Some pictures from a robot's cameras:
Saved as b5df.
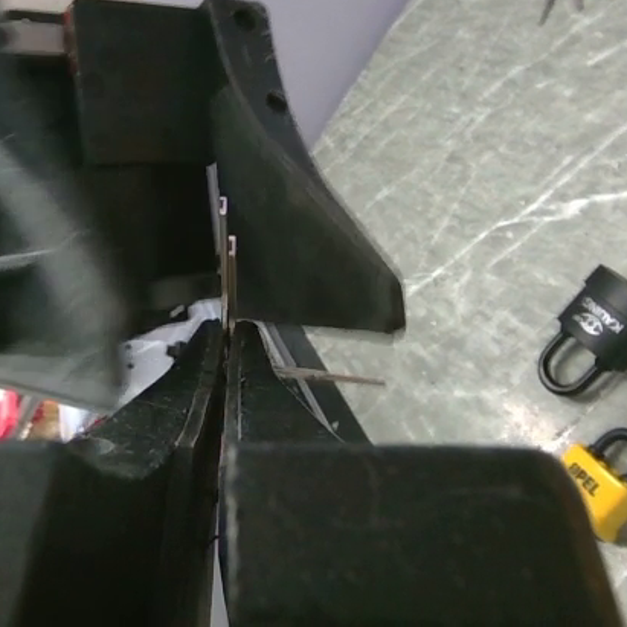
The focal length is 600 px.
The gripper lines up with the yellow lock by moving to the right.
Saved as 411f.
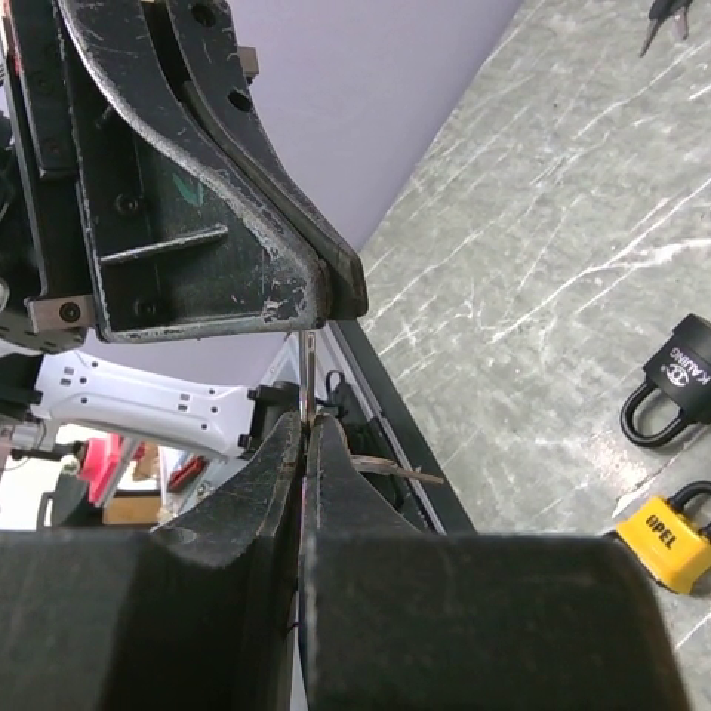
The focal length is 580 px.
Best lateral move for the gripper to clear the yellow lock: left.
